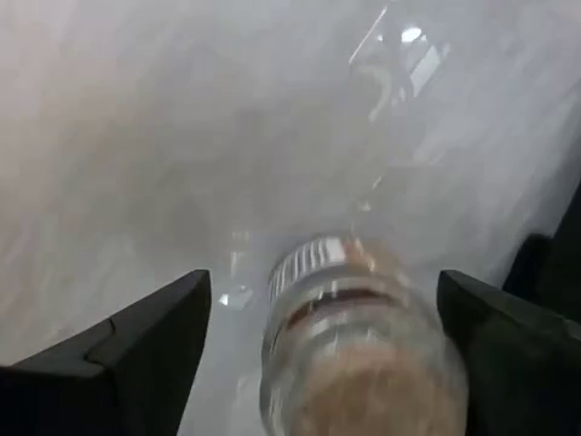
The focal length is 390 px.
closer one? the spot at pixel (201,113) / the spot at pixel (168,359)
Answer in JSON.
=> {"answer": "spot at pixel (168,359)"}
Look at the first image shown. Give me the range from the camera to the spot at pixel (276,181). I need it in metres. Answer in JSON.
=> {"answer_m": 0.114}
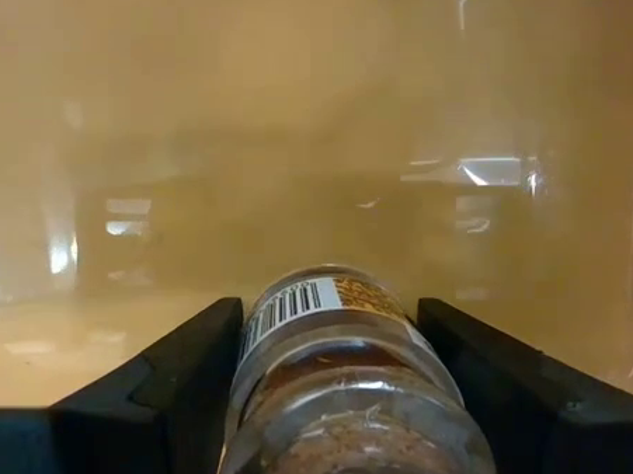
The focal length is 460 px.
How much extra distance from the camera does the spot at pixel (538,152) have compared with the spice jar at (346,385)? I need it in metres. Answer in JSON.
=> {"answer_m": 0.041}
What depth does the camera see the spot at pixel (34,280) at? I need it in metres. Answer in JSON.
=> {"answer_m": 0.105}
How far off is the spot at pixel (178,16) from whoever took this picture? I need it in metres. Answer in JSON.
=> {"answer_m": 0.093}
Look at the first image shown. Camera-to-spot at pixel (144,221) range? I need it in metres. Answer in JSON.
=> {"answer_m": 0.116}
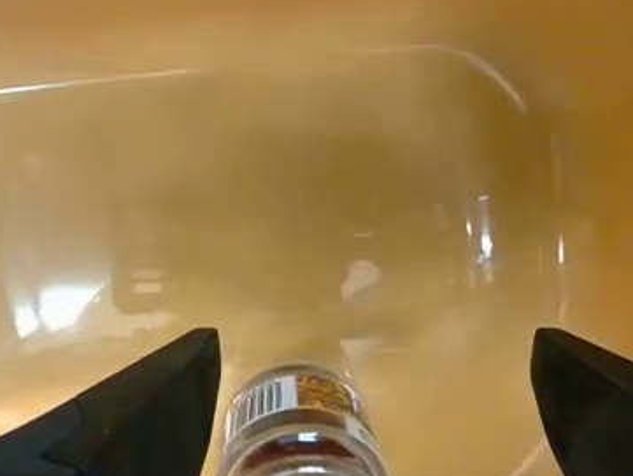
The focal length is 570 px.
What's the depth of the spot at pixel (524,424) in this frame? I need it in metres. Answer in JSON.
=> {"answer_m": 0.158}
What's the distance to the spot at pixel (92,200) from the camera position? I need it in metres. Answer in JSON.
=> {"answer_m": 0.143}
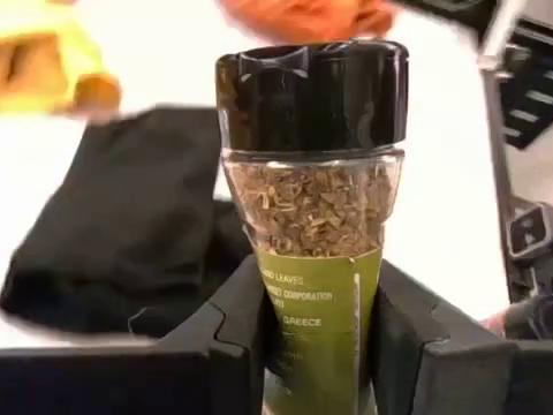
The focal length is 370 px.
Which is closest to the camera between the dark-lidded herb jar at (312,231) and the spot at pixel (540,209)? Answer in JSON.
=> {"answer": "dark-lidded herb jar at (312,231)"}
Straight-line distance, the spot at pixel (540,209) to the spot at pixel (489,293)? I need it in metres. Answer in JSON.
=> {"answer_m": 0.091}
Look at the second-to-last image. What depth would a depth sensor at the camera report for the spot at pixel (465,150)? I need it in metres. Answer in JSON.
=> {"answer_m": 0.143}
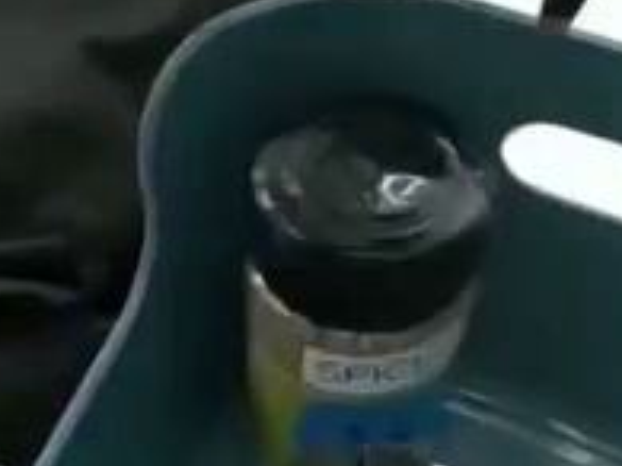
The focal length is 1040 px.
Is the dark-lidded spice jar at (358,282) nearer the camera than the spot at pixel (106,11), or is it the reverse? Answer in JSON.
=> {"answer": "dark-lidded spice jar at (358,282)"}
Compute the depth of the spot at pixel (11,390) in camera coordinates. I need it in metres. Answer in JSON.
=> {"answer_m": 0.239}
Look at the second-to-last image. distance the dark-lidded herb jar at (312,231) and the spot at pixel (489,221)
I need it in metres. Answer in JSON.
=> {"answer_m": 0.391}
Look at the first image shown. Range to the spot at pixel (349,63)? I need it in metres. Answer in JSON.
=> {"answer_m": 0.106}
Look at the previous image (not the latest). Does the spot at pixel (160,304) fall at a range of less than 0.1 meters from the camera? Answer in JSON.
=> {"answer": false}
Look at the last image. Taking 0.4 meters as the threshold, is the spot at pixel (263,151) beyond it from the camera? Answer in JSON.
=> {"answer": false}
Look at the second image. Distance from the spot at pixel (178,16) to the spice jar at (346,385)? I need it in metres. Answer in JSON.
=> {"answer_m": 0.080}
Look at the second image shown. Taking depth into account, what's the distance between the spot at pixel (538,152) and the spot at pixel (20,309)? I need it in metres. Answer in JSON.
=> {"answer_m": 0.127}
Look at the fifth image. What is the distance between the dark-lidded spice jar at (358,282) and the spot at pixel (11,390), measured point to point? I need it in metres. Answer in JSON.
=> {"answer_m": 0.096}
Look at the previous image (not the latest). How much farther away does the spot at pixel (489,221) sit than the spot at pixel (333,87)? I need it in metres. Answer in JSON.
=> {"answer_m": 0.331}
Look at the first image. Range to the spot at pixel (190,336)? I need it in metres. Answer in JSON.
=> {"answer_m": 0.090}
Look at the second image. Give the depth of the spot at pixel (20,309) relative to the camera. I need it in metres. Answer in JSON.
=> {"answer_m": 0.106}
